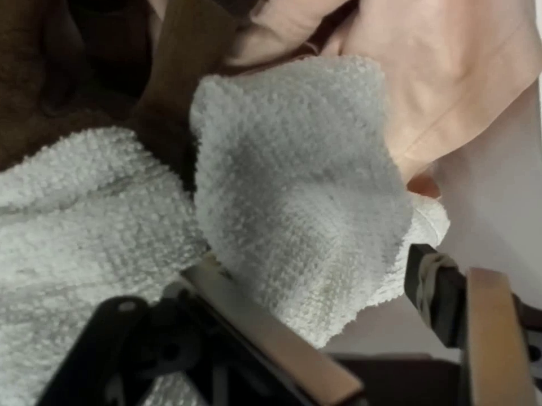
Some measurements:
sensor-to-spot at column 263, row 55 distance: 162 millimeters.
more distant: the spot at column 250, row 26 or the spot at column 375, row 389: The spot at column 250, row 26.
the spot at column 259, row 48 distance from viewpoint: 160 millimeters.
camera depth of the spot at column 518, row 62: 171 millimeters.
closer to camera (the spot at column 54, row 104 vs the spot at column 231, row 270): The spot at column 231, row 270.
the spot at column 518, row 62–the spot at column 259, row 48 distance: 102 millimeters.
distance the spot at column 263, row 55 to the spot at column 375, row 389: 127 millimeters.
